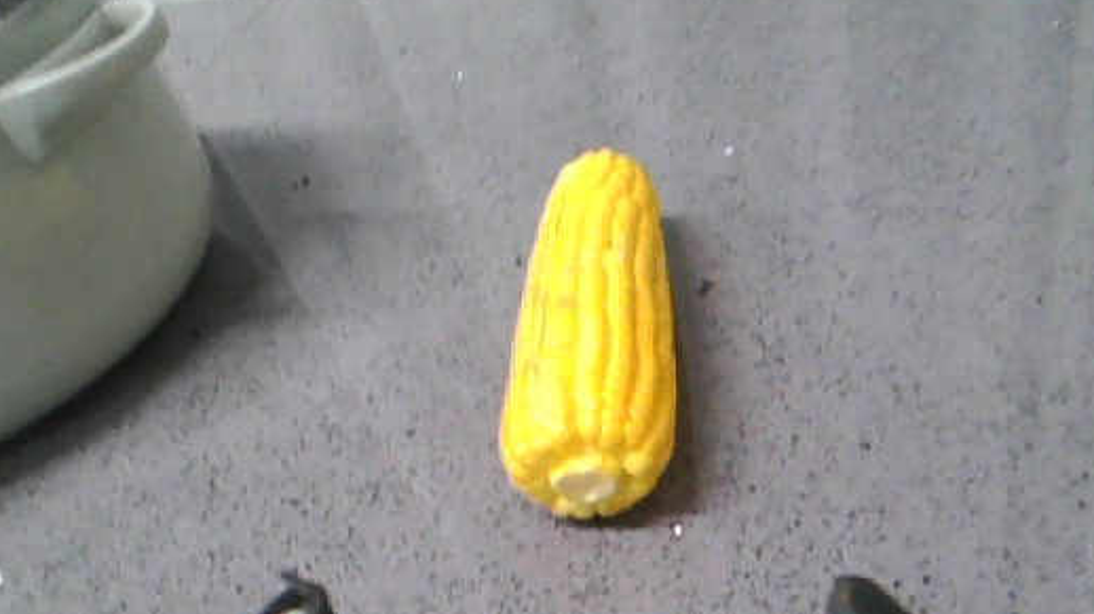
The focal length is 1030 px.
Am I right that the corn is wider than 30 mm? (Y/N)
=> Y.
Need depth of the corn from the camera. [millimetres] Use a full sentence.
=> Looking through the camera, the corn is about 281 mm away.
